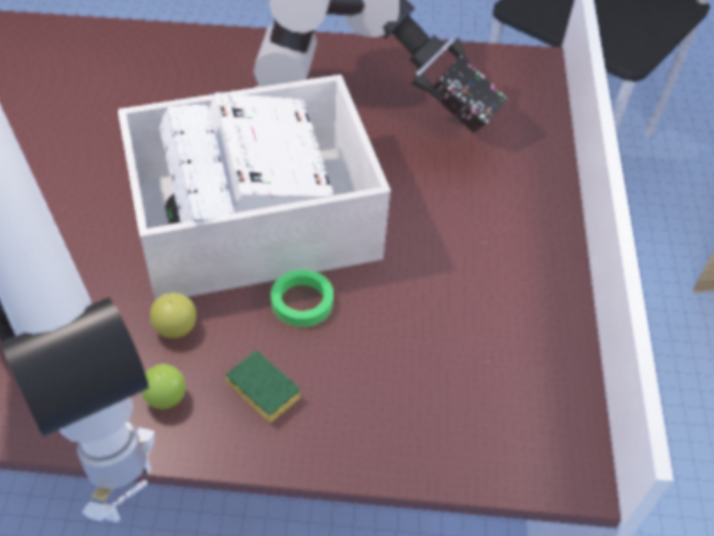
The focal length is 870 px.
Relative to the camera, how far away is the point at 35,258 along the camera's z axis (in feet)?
2.74

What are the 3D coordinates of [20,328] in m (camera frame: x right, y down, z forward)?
(-0.326, 0.058, 0.831)

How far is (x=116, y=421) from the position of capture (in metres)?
0.87

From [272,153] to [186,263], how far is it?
9.18 inches

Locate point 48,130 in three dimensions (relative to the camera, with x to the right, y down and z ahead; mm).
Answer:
(-613, -273, 1715)

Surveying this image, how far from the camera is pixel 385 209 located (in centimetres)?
144.0

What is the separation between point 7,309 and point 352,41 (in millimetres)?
1265

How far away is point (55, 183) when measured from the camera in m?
1.62

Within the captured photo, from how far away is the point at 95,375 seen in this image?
81.3cm

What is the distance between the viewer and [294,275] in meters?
1.48

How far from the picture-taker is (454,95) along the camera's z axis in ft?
5.39

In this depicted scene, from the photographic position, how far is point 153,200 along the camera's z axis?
1.60 m

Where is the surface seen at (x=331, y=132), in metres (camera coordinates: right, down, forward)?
(-0.049, -0.259, 1.674)

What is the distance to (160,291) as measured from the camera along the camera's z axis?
1.44 meters
